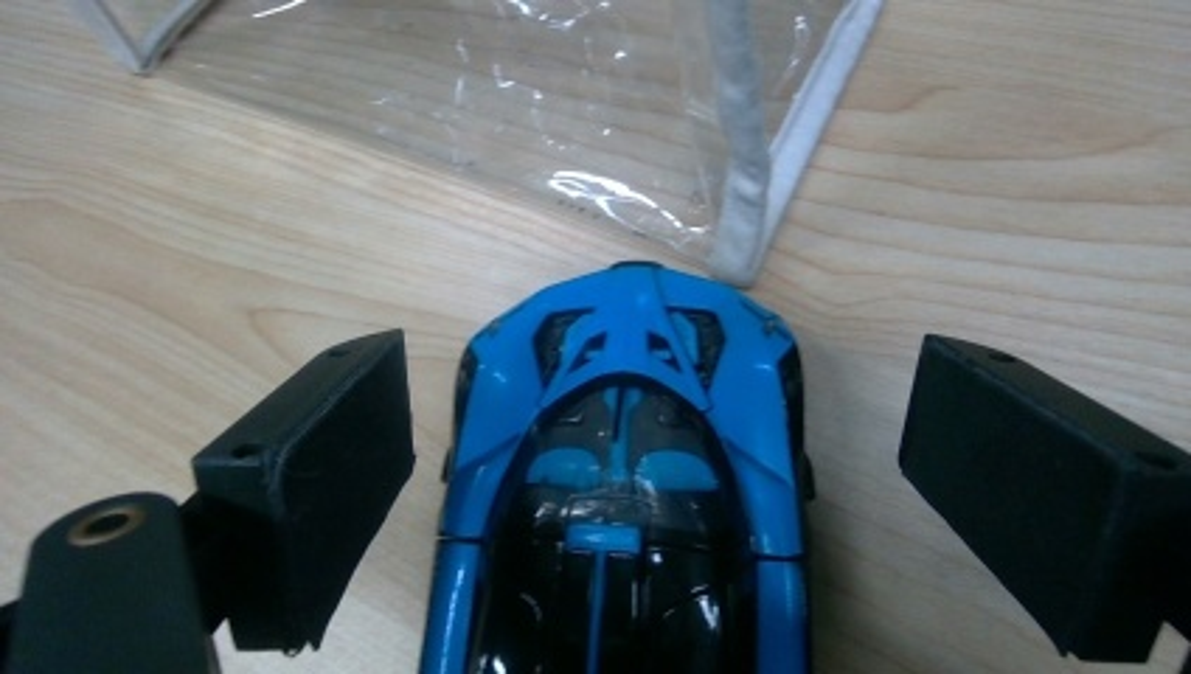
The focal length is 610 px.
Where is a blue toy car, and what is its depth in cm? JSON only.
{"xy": [622, 563], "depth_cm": 9.2}
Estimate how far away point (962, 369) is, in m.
0.080
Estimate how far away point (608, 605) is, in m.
0.090
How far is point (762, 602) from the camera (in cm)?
9.5
